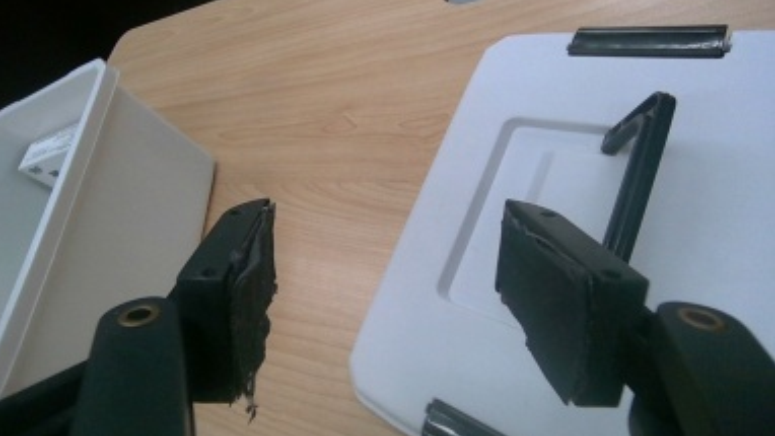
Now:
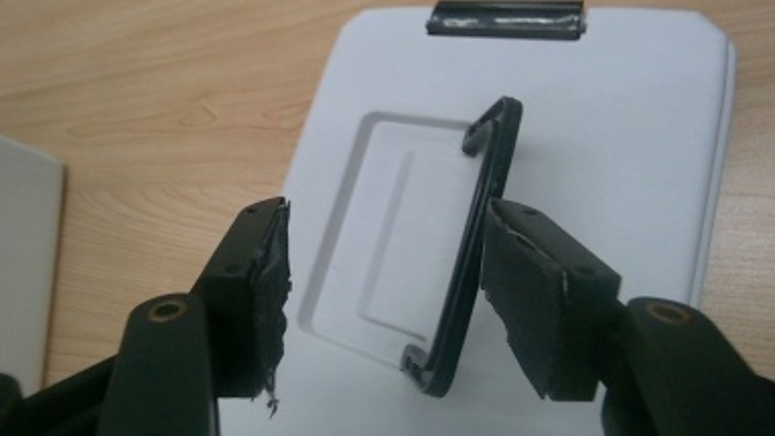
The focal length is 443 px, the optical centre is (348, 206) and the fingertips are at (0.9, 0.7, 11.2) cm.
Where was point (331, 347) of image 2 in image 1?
[469, 314]
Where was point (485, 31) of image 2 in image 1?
[627, 51]
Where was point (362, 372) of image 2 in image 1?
[501, 338]
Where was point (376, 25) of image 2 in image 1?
[518, 47]
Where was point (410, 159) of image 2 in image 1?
[549, 158]
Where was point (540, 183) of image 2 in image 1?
[686, 179]
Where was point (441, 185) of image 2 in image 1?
[581, 181]
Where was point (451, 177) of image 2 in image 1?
[591, 173]
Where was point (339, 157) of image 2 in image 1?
[481, 154]
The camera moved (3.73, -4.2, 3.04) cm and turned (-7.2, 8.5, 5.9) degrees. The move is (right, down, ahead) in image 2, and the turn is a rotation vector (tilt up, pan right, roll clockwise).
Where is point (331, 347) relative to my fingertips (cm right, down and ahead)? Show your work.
In image 1: (469, 314)
Lens distortion: small
Corrected for the turn = (469, 314) rotated by (7.2, -8.5, -5.9) degrees = (406, 245)
Disparity in y = 245 − 347 = -102 px
Pixels from centre = 245 − 206 = 39 px
Depth = (focal length × move down − pixels from centre × move ahead) / disparity = (443 × (-4.2) − 39 × 3.04) / (-102) = (-1860.6 − 118.56) / (-102) = -1979.16 / (-102) = 19.4 cm
Right of the camera = (x − centre x) × depth / focal length = (331 − 348) × 19.4 / 443 = -0.7 cm
Down from the camera = (y − centre y) × depth / focal length = (347 − 206) × 19.4 / 443 = 6.2 cm
Offset = (right, down, depth) − fingertips = (-0.7, 6.2, 19.4) − (0.9, 0.7, 11.2) = (-1.6, 5.5, 8.2) cm
If I closed now, would that point be between the fingertips? no
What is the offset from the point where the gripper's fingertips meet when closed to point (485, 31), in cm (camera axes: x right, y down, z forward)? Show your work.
In image 1: (627, 51)
Lens distortion: small
Corrected for the turn = (627, 51) rotated by (7.2, -8.5, -5.9) degrees = (536, -24)
Disparity in y = -24 − 31 = -55 px
Pixels from centre = -24 − 206 = -230 px
Depth = (focal length × move down − pixels from centre × move ahead) / disparity = (443 × (-4.2) − (-230) × 3.04) / (-55) = (-1860.6 − (-699.2)) / (-55) = -1161.4 / (-55) = 21.1 cm
Right of the camera = (x − centre x) × depth / focal length = (485 − 348) × 21.1 / 443 = 6.5 cm
Down from the camera = (y − centre y) × depth / focal length = (31 − 206) × 21.1 / 443 = -8.3 cm
Offset = (right, down, depth) − fingertips = (6.5, -8.3, 21.1) − (0.9, 0.7, 11.2) = (5.6, -9.0, 9.9) cm
If I closed now, would that point be between the fingertips? no
